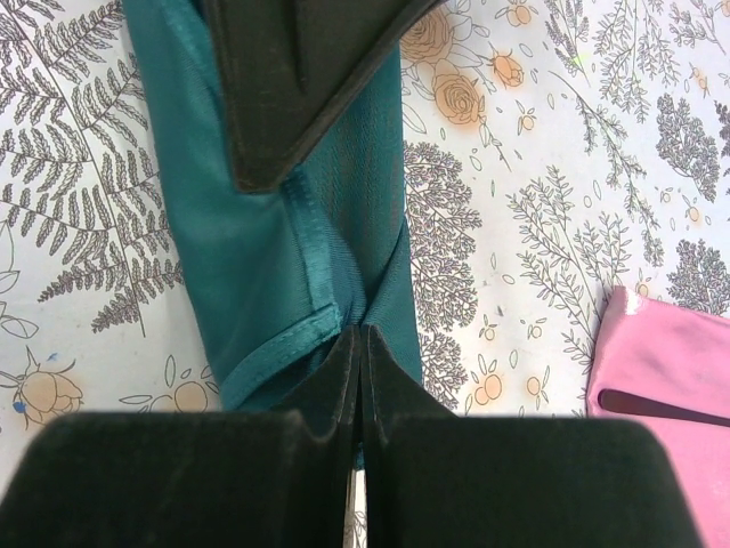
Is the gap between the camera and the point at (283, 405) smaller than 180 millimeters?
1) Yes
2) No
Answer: 1)
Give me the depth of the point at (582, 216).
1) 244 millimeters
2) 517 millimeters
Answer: 1)
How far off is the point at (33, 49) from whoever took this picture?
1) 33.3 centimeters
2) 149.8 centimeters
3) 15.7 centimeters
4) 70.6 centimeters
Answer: 3)
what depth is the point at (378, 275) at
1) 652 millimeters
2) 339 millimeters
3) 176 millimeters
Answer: 3)
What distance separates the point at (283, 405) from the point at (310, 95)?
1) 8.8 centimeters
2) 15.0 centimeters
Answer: 1)
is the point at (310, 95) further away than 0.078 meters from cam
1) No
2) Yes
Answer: 2)
